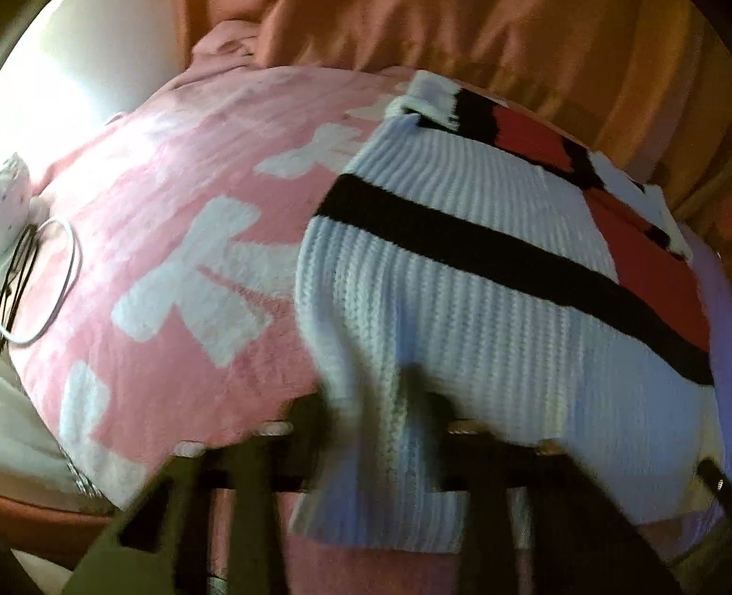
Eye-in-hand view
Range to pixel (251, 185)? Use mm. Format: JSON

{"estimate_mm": 187}

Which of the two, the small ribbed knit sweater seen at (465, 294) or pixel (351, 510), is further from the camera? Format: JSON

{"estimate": "small ribbed knit sweater seen at (465, 294)"}

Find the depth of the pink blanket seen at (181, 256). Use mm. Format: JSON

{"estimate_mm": 147}

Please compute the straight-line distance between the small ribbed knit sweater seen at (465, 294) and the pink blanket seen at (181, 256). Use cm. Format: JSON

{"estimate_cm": 16.2}

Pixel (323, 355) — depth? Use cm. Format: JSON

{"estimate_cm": 12.1}

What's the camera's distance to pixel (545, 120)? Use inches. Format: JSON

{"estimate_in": 15.2}

